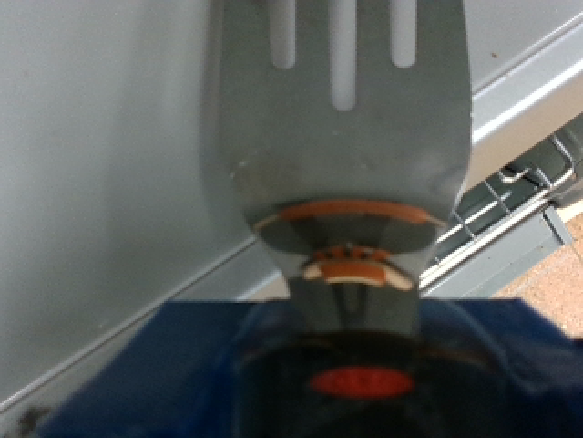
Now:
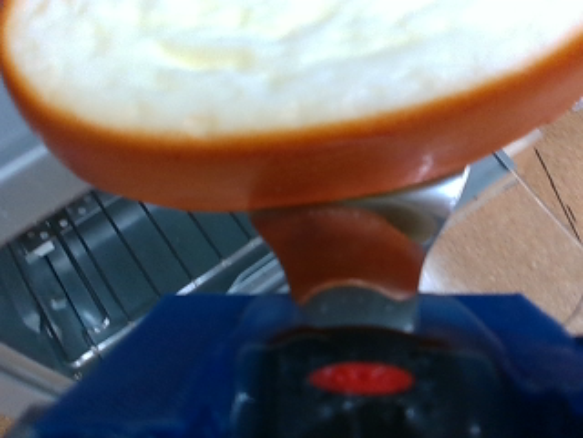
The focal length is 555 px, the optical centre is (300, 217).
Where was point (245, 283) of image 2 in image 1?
hidden
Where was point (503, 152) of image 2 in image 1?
[560, 222]
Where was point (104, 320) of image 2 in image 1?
out of view
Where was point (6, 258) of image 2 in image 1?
out of view
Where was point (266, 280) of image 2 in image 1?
hidden
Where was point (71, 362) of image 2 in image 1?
out of view
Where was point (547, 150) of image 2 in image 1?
out of view
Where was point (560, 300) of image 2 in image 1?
out of view
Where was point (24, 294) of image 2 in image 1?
out of view
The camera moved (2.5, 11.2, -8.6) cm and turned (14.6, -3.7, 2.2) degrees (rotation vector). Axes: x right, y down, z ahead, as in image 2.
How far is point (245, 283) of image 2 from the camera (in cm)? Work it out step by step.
Match in image 1: hidden, so can't triangulate
Depth by eye ≈ 32.4 cm
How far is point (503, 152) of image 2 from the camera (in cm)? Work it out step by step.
Match in image 1: (560, 222)
Lens distortion: small
Corrected for the turn = (560, 222) rotated by (-14.6, 3.7, -2.2) degrees = (618, 358)
Parallax in y = 358 − 152 = 206 px
Pixels from centre = 358 − 217 = 141 px
Depth = (focal length × move down − pixels from centre × move ahead) ÷ parallax = (555 × 11.2 − 141 × (-8.6)) ÷ 206 = (6216 − (-1212.6)) ÷ 206 = 7428.6 ÷ 206 = 36.1 cm
